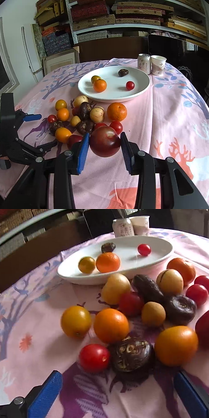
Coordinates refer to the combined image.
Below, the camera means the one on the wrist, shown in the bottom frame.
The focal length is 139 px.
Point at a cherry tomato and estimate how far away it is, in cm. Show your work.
Pixel: (94, 357)
Edge pixels: (78, 358), (109, 358)
Size in pixels = 109 - 78 = 31 px
Real size ~ 2.8 cm
Depth = focal length * real size / size in pixels = 139 * 2.8 / 31 = 12.6 cm
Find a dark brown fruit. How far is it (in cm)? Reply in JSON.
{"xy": [131, 356], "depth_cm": 11.5}
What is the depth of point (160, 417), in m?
0.09
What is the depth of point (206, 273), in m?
0.20
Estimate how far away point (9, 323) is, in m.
0.24
